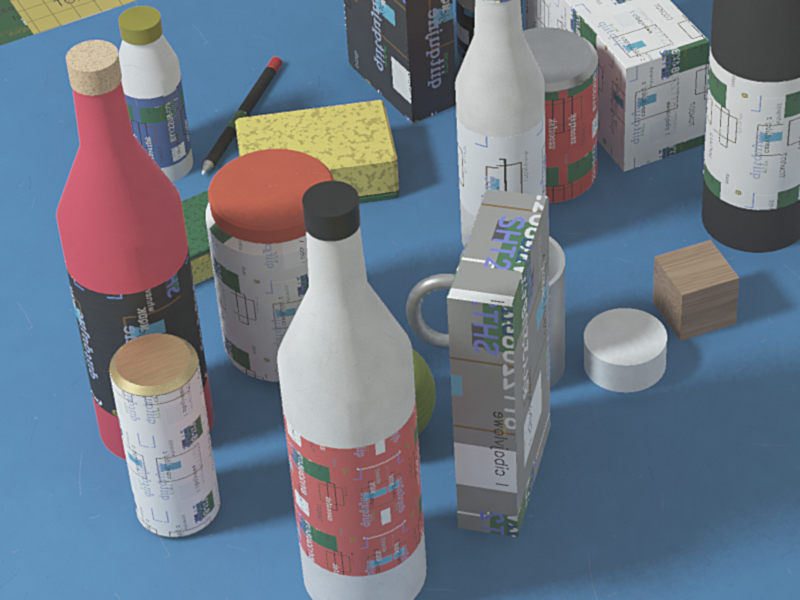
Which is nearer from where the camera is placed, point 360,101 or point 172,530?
point 172,530

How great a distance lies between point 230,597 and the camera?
1392 millimetres

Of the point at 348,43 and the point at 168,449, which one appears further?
the point at 348,43

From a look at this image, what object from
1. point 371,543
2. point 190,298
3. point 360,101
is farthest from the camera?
point 360,101

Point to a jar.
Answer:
(260,251)

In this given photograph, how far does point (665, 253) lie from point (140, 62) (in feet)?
1.30

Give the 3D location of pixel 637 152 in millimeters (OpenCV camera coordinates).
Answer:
(174, -108, 1664)

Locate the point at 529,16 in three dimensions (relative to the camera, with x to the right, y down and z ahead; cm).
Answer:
(9.9, -21.8, 174.6)

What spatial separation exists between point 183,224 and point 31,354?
8.94 inches

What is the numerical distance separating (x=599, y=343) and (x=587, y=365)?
1.8cm

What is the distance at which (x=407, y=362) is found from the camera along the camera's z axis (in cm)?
126.6

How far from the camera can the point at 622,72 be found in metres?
1.61

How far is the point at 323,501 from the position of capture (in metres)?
1.31

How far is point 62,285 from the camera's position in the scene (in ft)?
5.28

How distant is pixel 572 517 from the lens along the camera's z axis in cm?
142.6

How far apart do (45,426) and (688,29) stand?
0.54m

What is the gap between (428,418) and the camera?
145.6 cm

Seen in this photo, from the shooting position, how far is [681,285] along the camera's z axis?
1516 mm
